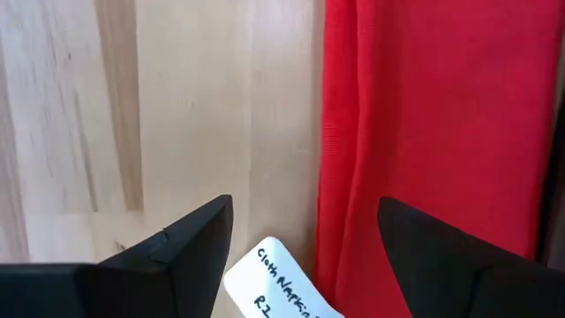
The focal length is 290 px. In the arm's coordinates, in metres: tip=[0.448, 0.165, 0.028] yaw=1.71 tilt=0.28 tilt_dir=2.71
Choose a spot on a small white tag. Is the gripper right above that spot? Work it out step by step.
Small white tag: at (269, 287)
Going straight down, the gripper lands at: (298, 195)
Error right in the image ≈ -0.015 m
Error up in the image ≈ -0.040 m
Image right, in the arm's axes = (cos(yaw), sin(yaw)) = (cos(1.71), sin(1.71)) = (-0.139, 0.990)
Image up, in the arm's axes = (-sin(yaw), cos(yaw)) = (-0.990, -0.139)
Move = error right × image right + error up × image up = -0.015 × (-0.139, 0.990) + (-0.040) × (-0.990, -0.139) = (0.042, -0.009) m
New position = tip + move = (0.448, 0.165) + (0.042, -0.009) = (0.490, 0.156) m
Length of the move = √(0.042² + (-0.009)²) = 0.043 m
Lined up (within 0.02 m)? 0.043 ≥ 0.02, so no
